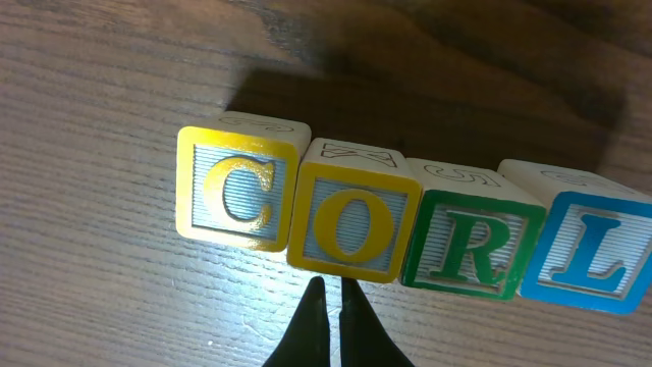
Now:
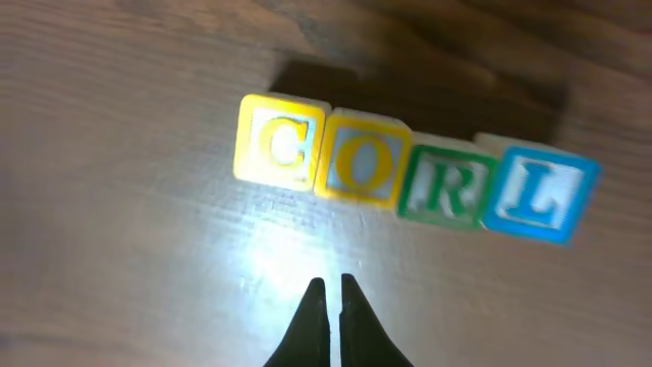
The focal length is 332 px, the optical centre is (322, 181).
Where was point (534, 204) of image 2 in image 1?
[592, 267]
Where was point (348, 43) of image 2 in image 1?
[330, 43]
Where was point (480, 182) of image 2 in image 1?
[516, 239]
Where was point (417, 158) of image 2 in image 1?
[428, 211]
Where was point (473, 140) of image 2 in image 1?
[499, 170]
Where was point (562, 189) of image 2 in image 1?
[632, 246]
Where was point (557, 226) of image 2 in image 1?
[622, 294]
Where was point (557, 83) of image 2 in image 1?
[608, 92]
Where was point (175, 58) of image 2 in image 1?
[98, 67]
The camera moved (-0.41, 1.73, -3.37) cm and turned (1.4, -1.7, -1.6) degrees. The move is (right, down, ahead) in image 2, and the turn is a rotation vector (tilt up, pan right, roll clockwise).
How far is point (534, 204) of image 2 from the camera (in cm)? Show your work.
Same point in image 1: (592, 267)
Lens distortion: small
Without the rotation = (592, 267) rotated by (-1.4, 1.7, 1.6) degrees = (608, 286)
Parallax in y = 286 − 204 = 82 px
Pixels from centre = 286 − 181 = 105 px
Depth = (focal length × move down − pixels from centre × move ahead) ÷ parallax = (332 × 1.73 − 105 × (-3.37)) ÷ 82 = (574.36 − (-353.85)) ÷ 82 = 928.21 ÷ 82 = 11.3 cm
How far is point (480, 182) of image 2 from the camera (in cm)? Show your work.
Same point in image 1: (516, 239)
Lens distortion: small
Without the rotation = (516, 239) rotated by (-1.4, 1.7, 1.6) degrees = (529, 254)
Parallax in y = 254 − 182 = 72 px
Pixels from centre = 254 − 181 = 73 px
Depth = (focal length × move down − pixels from centre × move ahead) ÷ parallax = (332 × 1.73 − 73 × (-3.37)) ÷ 72 = (574.36 − (-246.01)) ÷ 72 = 820.37 ÷ 72 = 11.4 cm
